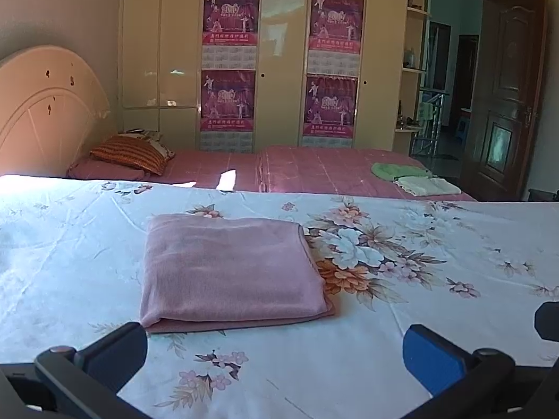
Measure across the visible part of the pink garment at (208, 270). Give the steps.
True size ~ 23.6 cm
Opposite edges: (143, 274), (316, 265)
Size in pixels = sqrt((316 - 143)**2 + (274 - 265)**2) = 173 px
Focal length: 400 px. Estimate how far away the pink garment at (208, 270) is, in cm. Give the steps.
Depth = focal length * true size / size in pixels = 400 * 23.6 / 173 = 54.6 cm
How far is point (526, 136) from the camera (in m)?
2.884
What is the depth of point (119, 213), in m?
0.746
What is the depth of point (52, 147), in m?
1.579
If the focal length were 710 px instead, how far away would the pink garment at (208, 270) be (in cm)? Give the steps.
Depth = focal length * true size / size in pixels = 710 * 23.6 / 173 = 96.9 cm
